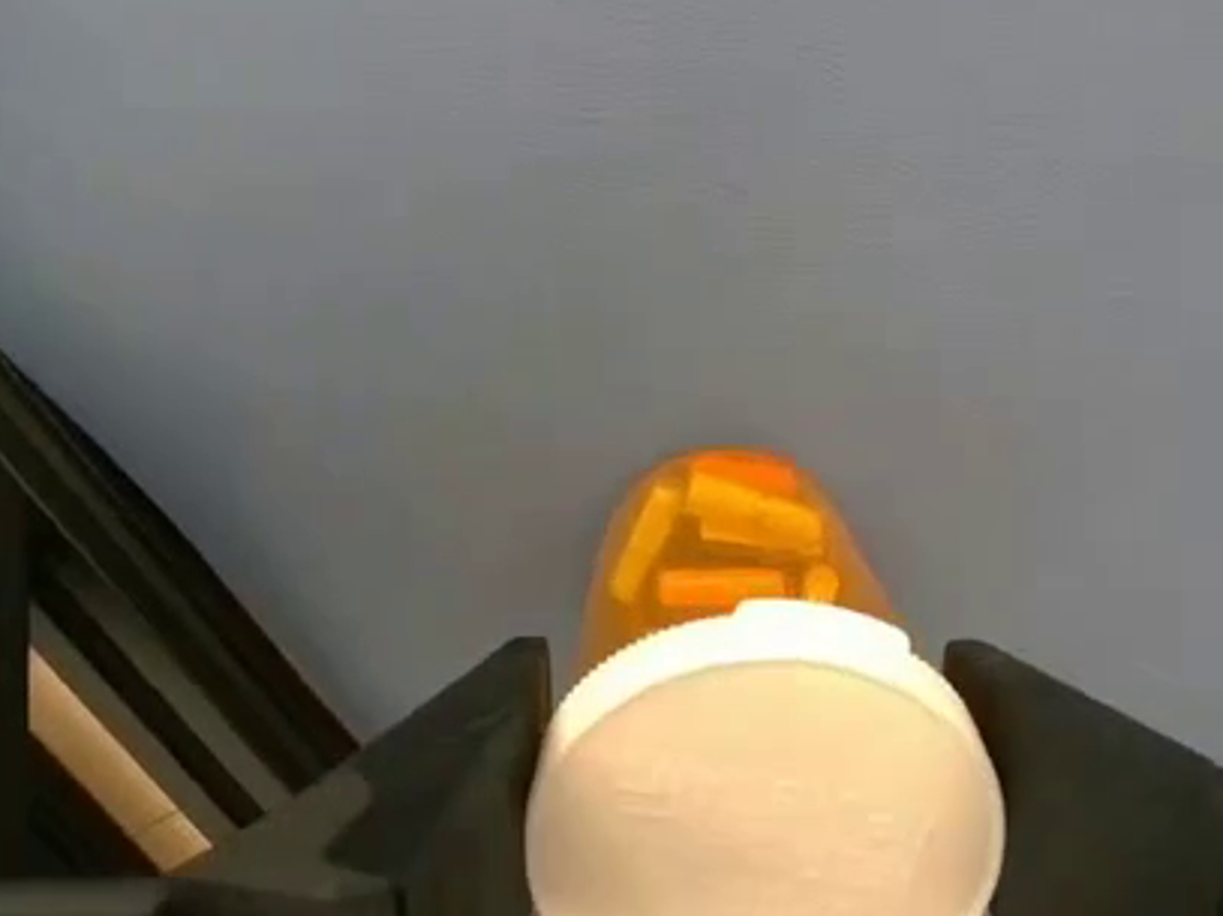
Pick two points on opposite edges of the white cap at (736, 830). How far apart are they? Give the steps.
True size ≈ 4.2 cm
Opposite edges: (537, 899), (980, 747)
Size in the image = √((980 - 537)² + (899 - 747)²) = 468 px
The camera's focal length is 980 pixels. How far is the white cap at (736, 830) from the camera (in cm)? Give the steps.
Depth = focal length × true size / size in the image = 980 × 4.2 / 468 = 8.8 cm
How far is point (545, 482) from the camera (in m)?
0.16
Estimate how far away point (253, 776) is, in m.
0.17
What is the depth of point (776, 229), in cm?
14.2
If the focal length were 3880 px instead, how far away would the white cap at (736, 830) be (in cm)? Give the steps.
Depth = focal length × true size / size in the image = 3880 × 4.2 / 468 = 34.8 cm
